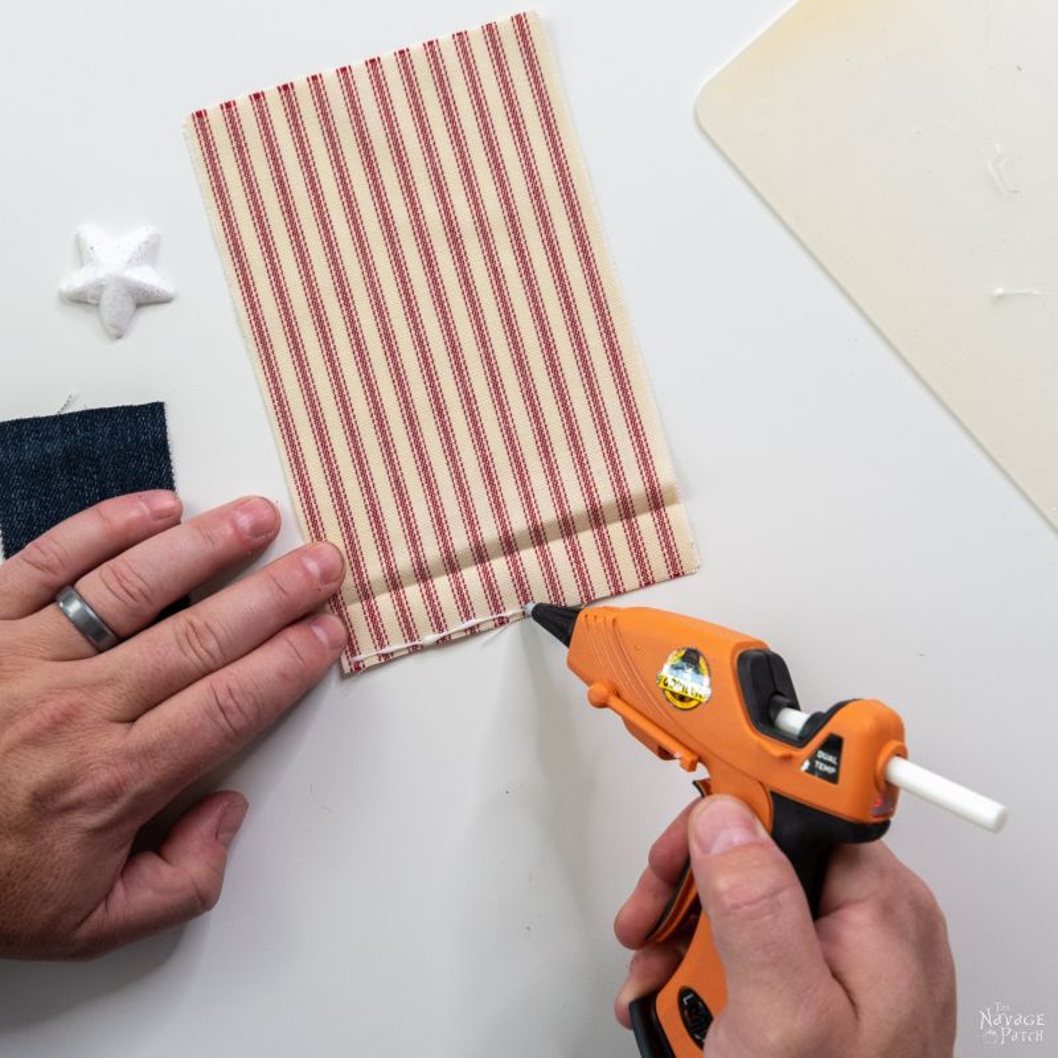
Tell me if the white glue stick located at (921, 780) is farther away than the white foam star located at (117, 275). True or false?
False
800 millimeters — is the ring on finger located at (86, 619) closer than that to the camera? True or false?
True
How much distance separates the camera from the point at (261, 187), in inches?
Approximately 18.4 inches
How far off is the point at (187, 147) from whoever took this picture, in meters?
Approximately 0.470 meters
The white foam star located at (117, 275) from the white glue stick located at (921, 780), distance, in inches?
Approximately 11.4 inches
